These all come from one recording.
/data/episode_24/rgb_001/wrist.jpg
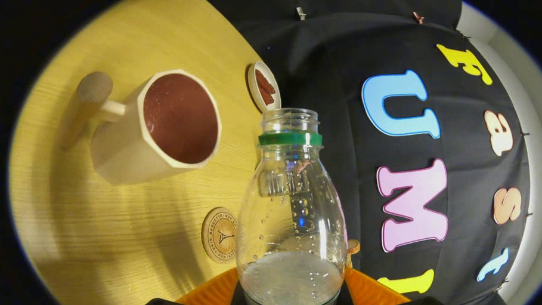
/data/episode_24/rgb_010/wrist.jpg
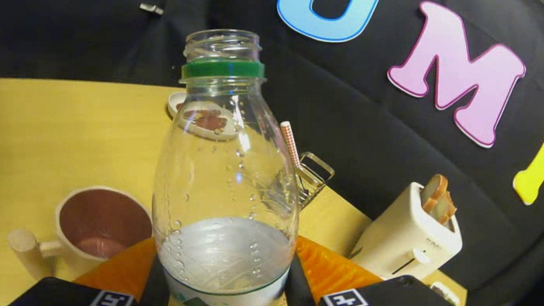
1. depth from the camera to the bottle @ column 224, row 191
About 85 millimeters
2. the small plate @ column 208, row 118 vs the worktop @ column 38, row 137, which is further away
The worktop
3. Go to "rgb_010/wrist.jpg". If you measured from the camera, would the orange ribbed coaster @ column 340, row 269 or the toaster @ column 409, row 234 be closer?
The orange ribbed coaster
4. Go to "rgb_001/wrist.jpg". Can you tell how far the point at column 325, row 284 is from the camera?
About 73 millimeters
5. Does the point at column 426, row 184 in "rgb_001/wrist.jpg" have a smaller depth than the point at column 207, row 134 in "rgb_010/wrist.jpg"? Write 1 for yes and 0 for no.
0
